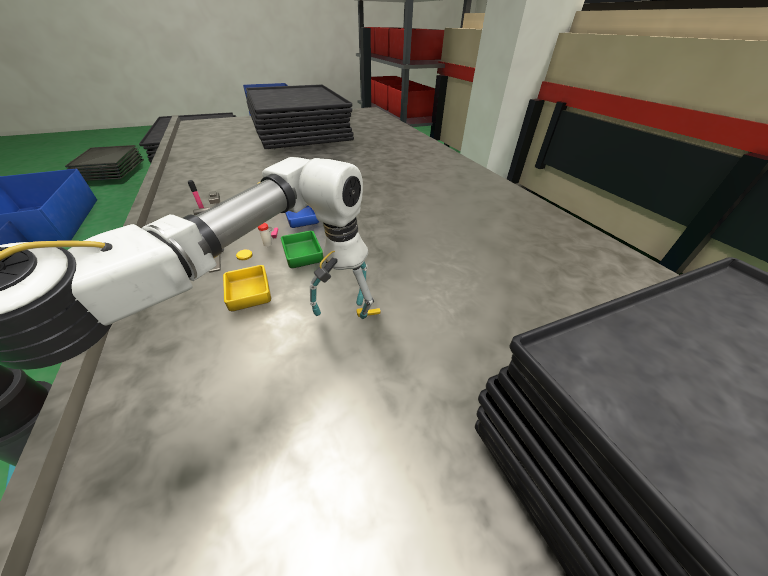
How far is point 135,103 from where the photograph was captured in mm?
4722

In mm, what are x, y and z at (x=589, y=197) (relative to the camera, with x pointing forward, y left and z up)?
(2329, -1596, 703)

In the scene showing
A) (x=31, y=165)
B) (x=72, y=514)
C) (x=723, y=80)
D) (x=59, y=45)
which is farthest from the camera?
(x=59, y=45)

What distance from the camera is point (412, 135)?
184.4cm

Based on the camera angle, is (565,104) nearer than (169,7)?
Yes

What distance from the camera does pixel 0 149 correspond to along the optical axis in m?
3.959

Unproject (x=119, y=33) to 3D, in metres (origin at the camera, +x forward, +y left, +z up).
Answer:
(4.220, 3.723, 3.582)

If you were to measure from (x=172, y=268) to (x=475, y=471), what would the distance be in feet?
1.651

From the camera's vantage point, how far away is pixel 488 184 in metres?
1.300

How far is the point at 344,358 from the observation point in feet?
2.029

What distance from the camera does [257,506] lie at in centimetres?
42.8

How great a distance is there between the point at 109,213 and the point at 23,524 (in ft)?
10.650

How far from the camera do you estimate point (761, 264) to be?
1.581 m

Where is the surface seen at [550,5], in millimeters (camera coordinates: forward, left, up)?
(2095, -1163, 1974)

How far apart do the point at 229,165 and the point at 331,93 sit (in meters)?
0.892

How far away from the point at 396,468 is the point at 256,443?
0.231m

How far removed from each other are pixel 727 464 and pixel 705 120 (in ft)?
7.361

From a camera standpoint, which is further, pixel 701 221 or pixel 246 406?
pixel 701 221

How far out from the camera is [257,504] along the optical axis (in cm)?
43.0

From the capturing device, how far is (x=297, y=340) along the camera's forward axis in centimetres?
65.1

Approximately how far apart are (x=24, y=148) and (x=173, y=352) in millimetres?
5870

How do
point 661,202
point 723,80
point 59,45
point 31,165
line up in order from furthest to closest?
1. point 59,45
2. point 31,165
3. point 661,202
4. point 723,80

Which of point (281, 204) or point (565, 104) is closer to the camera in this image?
point (281, 204)
